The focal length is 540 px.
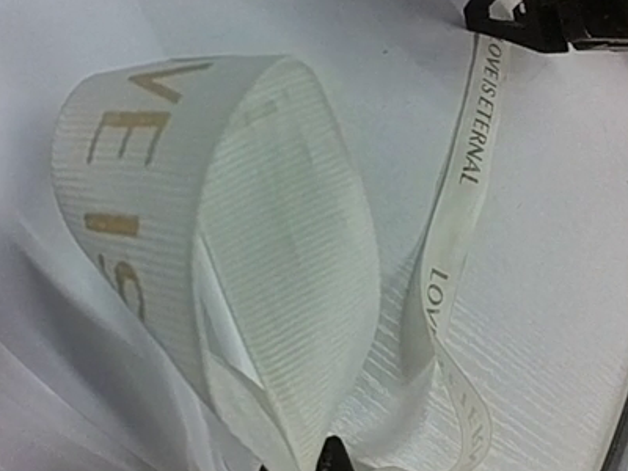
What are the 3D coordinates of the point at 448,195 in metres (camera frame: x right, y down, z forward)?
(0.064, -0.018, 0.247)

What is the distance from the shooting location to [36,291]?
0.538ft

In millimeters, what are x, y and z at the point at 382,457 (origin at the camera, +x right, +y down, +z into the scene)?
(26, 87, 197)

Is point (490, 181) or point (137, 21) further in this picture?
point (490, 181)

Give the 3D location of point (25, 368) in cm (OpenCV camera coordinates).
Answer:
(-9.5, 4.6, 15.8)

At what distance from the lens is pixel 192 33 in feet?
0.74

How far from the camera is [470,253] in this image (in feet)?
0.79

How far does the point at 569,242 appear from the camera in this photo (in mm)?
267

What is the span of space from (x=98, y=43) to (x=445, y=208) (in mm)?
170

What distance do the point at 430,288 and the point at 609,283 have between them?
0.12 metres

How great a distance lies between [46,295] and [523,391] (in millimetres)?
203

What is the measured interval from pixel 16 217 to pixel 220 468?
10.9cm

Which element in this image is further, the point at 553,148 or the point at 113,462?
the point at 553,148

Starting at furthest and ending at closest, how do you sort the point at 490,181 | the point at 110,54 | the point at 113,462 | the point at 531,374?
the point at 490,181
the point at 531,374
the point at 110,54
the point at 113,462

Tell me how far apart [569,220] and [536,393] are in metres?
0.10

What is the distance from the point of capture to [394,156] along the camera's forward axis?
24.3cm

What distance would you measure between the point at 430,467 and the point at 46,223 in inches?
6.81

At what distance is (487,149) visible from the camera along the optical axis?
0.27 meters

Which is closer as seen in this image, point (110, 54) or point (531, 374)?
point (110, 54)

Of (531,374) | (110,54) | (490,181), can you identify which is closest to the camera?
(110,54)

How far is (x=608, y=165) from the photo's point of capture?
0.30 m

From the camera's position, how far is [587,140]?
0.30 m

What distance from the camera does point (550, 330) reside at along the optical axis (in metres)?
0.24
